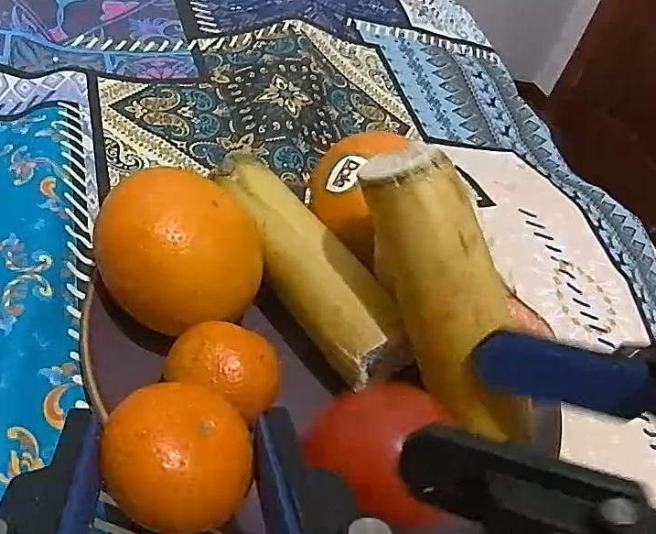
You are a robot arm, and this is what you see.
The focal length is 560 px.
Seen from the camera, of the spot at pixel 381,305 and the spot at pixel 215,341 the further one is the spot at pixel 381,305.
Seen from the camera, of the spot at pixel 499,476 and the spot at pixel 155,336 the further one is the spot at pixel 155,336.
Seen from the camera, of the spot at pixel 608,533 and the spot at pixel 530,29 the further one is the spot at pixel 530,29.
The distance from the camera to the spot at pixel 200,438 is 11 centimeters.
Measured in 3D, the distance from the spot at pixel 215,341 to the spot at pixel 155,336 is 4 centimeters.
